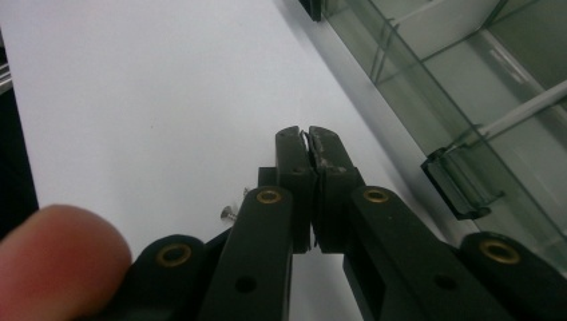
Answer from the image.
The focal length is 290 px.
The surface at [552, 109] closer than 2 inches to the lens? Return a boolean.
false

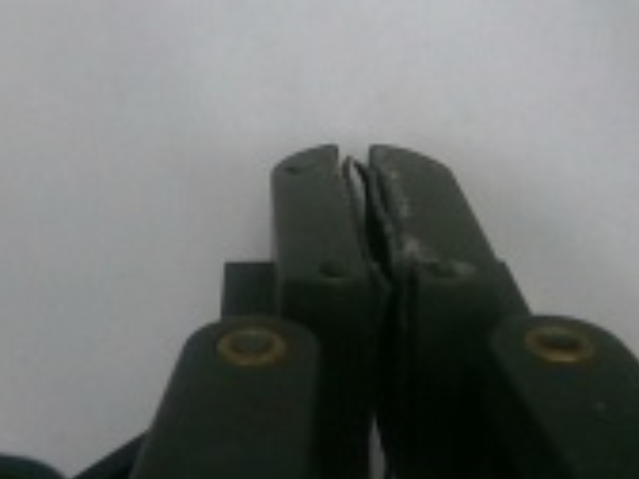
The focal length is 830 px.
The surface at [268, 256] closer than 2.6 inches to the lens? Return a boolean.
false

